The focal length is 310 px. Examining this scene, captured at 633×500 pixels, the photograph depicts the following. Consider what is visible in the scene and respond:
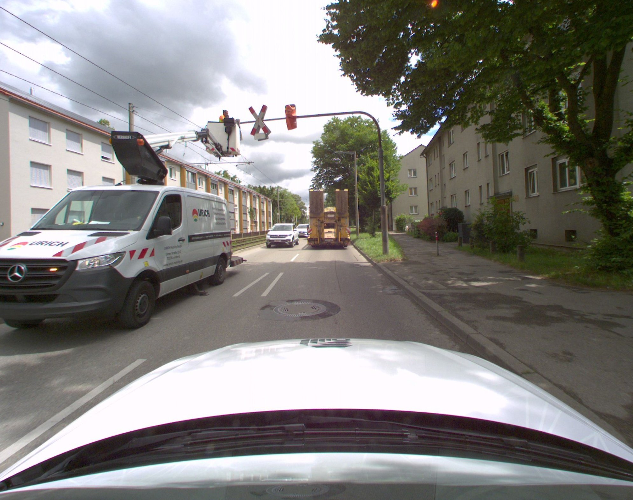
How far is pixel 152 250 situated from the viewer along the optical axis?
5.12m

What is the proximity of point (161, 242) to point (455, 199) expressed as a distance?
23.9m

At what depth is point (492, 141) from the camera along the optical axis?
10037 millimetres

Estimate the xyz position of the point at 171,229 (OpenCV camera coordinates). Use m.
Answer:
(-2.40, -0.35, 5.08)

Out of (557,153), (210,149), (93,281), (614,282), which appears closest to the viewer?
(93,281)

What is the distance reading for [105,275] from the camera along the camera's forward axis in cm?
416

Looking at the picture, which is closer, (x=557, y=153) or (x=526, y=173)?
(x=557, y=153)

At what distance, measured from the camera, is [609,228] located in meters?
6.54

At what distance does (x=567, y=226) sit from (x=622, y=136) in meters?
5.06

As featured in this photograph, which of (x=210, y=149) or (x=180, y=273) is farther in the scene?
(x=210, y=149)

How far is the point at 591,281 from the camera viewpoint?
5.94m

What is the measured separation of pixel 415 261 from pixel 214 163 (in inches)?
623

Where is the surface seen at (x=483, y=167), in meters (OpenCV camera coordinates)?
(9.78, -4.84, 17.69)

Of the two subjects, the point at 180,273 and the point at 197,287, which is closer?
the point at 180,273

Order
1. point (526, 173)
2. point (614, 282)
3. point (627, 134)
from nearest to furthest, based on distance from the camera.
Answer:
point (614, 282), point (627, 134), point (526, 173)

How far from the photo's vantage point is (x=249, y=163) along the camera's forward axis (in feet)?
67.5

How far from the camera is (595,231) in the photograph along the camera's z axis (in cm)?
668

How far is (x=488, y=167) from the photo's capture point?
1688cm

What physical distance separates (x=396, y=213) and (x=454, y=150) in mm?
20771

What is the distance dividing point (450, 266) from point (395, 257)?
8.07 ft

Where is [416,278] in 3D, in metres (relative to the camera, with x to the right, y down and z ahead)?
(2.45, 0.70, 7.71)

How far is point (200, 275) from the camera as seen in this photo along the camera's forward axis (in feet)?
22.4

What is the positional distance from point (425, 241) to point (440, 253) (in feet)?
25.5
